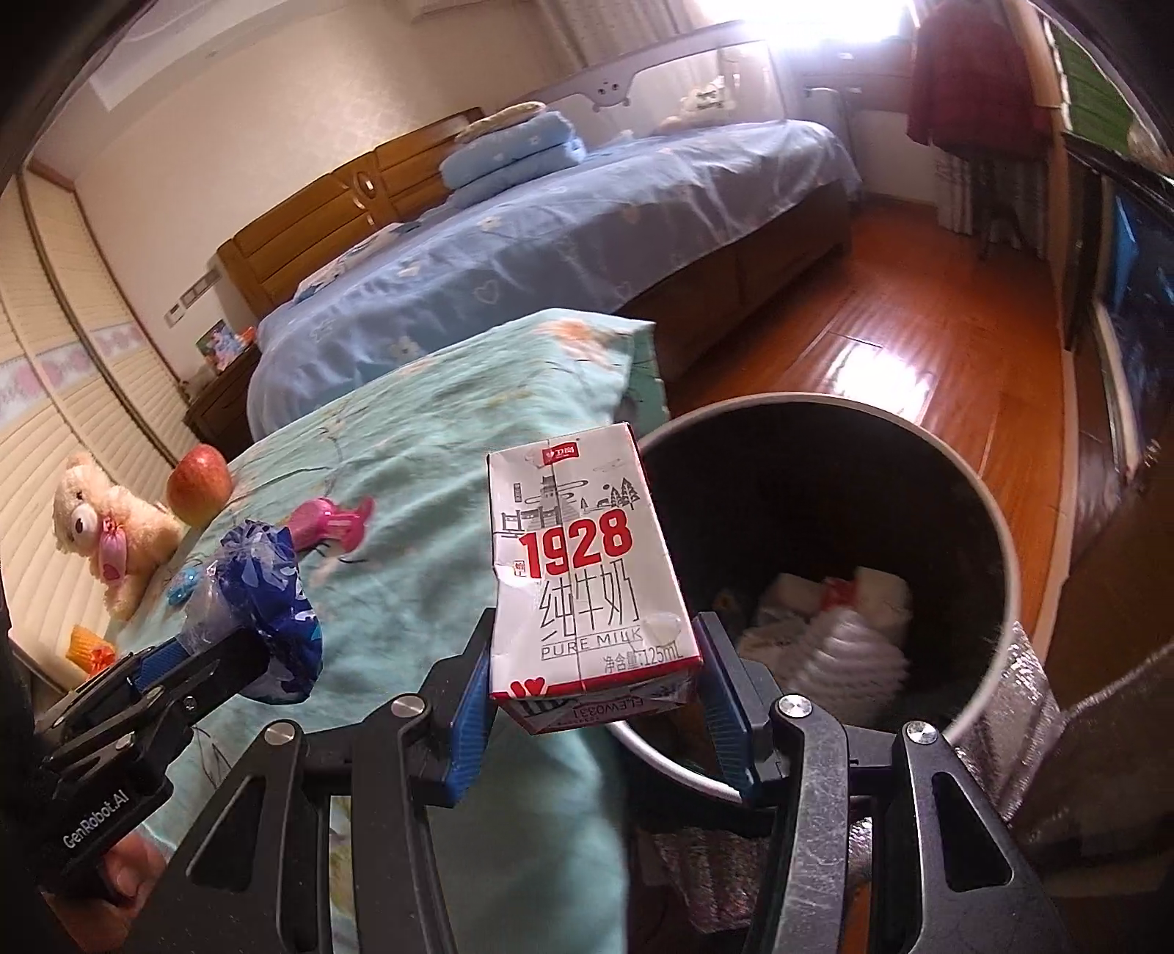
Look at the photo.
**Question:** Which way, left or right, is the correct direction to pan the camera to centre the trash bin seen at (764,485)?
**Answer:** Right

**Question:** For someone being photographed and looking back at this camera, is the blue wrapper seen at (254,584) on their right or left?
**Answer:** Right

